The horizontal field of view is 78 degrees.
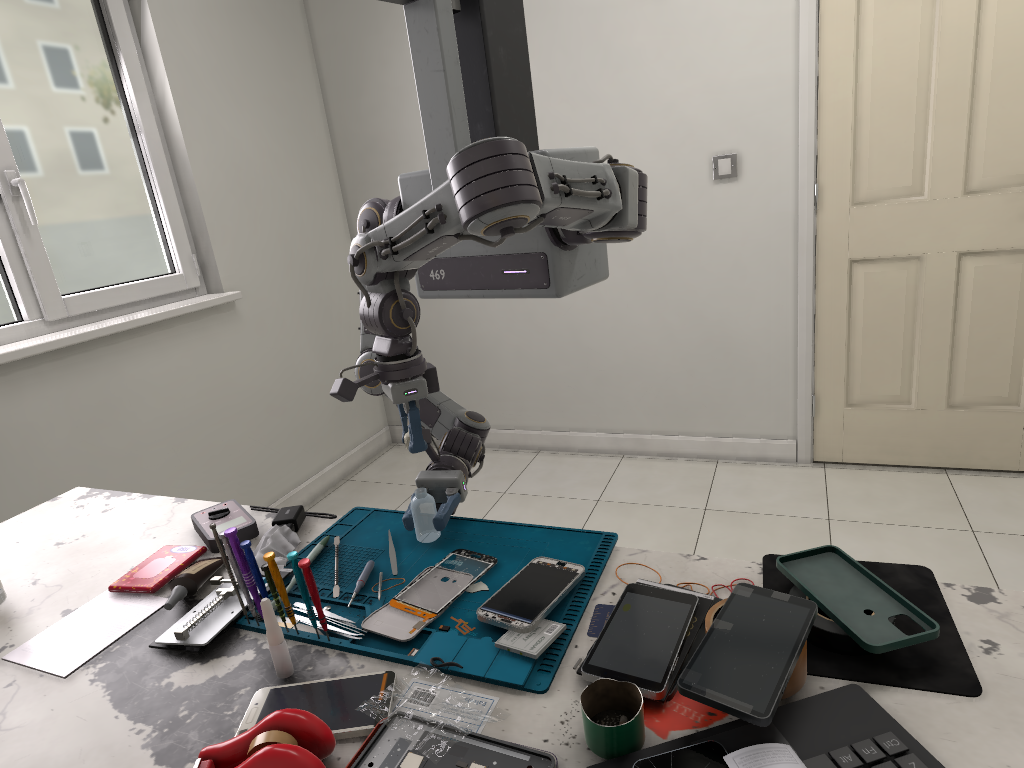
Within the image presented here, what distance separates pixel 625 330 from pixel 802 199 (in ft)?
2.724

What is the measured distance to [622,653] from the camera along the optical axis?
2.098 feet

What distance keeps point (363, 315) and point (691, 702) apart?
0.572 meters

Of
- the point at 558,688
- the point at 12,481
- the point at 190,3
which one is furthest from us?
the point at 190,3

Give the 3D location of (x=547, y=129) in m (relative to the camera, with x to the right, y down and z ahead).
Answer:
(0.144, -1.031, 2.577)

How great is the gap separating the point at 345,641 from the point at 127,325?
1.716m

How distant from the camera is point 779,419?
8.497 ft

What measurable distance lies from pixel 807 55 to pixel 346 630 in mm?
2309

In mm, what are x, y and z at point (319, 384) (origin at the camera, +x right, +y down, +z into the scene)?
(-882, 2, 2917)

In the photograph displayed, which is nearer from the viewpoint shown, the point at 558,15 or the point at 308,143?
the point at 558,15

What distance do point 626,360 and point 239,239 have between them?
1.656 m

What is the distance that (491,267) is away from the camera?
982 millimetres

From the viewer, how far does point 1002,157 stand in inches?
80.70

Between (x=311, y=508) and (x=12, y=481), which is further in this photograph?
(x=311, y=508)

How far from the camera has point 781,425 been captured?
259.5cm

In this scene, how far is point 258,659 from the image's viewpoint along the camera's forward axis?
2.400ft

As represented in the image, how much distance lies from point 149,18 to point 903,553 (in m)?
3.011

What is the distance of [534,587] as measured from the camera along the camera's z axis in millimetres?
770

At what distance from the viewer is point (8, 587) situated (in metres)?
0.963

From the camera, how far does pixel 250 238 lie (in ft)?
8.352

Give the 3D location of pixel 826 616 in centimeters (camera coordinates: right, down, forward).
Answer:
(33.4, 24.7, 67.6)

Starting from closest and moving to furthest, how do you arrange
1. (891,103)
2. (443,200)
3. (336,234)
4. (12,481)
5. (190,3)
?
(443,200) → (12,481) → (891,103) → (190,3) → (336,234)

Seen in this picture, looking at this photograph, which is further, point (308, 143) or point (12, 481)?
point (308, 143)
